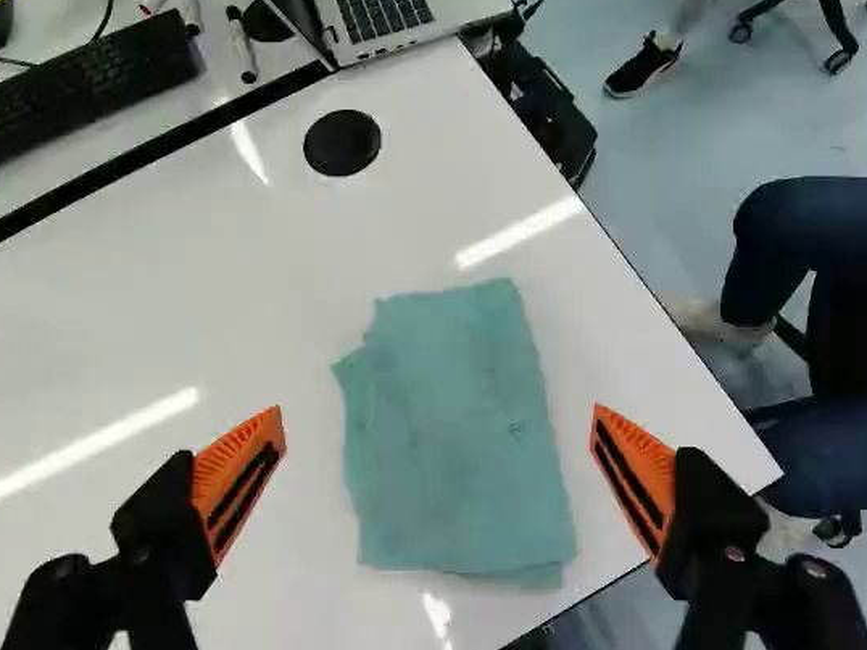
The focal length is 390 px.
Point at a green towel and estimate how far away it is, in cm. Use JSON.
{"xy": [456, 429], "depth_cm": 33.1}
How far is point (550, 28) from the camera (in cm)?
144.1
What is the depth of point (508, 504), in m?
0.315
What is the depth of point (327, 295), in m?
0.392
